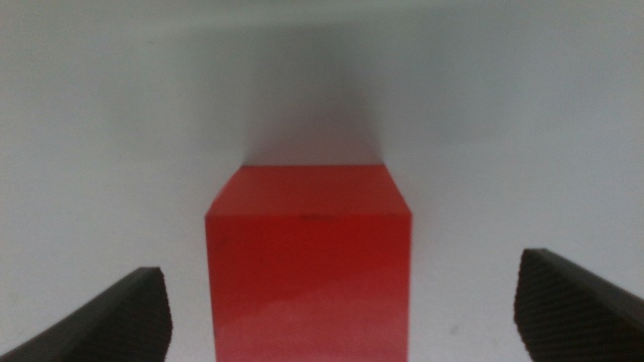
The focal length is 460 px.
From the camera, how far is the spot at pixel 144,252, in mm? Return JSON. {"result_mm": 165}
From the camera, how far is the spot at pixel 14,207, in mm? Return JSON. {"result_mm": 162}
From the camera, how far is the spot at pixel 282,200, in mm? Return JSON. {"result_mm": 124}
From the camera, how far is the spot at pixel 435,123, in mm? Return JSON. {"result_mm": 153}
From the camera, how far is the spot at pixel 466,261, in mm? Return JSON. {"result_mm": 166}
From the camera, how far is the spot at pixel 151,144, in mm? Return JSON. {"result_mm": 156}
